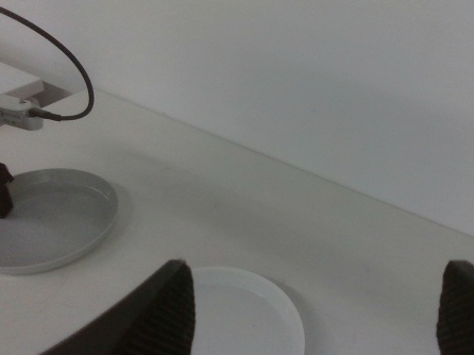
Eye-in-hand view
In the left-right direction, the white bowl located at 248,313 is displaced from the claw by 5.9 centimeters to the left.
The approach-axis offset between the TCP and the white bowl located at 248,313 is 33.4 centimeters.
